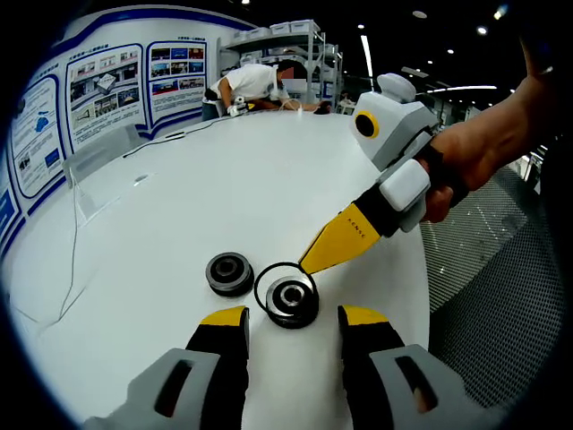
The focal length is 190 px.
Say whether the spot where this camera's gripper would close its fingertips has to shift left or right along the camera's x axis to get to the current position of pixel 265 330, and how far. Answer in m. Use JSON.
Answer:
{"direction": "left", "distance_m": 0.024}

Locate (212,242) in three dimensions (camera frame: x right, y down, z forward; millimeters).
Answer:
(-93, 27, 210)

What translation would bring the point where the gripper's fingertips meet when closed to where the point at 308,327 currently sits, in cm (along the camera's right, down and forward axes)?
(1.0, 2.9, 2.0)

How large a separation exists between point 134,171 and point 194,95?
227.4 cm

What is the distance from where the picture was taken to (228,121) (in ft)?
3.11

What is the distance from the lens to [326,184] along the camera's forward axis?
0.33m

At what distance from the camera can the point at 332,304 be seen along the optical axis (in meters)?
0.15

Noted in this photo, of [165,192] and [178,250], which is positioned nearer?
[178,250]

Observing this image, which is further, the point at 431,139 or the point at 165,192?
the point at 165,192

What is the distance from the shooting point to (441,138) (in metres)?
0.11

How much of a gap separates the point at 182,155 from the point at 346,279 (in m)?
0.55

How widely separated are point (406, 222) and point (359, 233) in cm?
3.9

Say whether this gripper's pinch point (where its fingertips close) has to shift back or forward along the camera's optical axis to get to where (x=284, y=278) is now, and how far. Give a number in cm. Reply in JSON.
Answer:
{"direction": "forward", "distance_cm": 3.9}

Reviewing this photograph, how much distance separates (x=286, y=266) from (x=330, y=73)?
371.4 cm

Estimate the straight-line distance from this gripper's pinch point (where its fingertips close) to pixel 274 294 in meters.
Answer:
0.03

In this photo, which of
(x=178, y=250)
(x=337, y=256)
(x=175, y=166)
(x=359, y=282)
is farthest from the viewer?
(x=175, y=166)

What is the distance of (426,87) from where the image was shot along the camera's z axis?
3732 millimetres

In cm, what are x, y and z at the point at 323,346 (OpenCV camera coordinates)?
(2.5, 9.8, 12.3)

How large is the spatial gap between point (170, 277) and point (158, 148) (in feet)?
2.32

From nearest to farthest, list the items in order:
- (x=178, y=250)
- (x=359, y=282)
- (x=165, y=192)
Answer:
1. (x=359, y=282)
2. (x=178, y=250)
3. (x=165, y=192)

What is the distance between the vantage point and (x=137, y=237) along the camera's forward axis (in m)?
0.21

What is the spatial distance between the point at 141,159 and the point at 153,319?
0.64 metres

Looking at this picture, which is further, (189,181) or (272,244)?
(189,181)

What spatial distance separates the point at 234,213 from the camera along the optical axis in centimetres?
25.4

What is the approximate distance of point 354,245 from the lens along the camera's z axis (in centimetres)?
10.2

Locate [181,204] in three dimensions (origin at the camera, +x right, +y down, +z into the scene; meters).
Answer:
(-0.180, -0.025, 0.272)

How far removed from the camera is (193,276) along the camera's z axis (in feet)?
0.56
